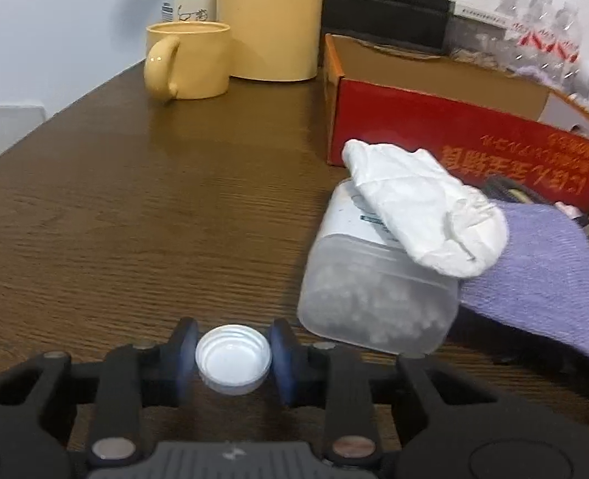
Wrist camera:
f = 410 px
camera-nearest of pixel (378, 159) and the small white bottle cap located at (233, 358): The small white bottle cap located at (233, 358).
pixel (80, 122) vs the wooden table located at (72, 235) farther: Pixel (80, 122).
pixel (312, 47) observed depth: 48.4cm.
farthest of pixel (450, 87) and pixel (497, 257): Pixel (450, 87).
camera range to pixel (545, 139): 27.8cm.
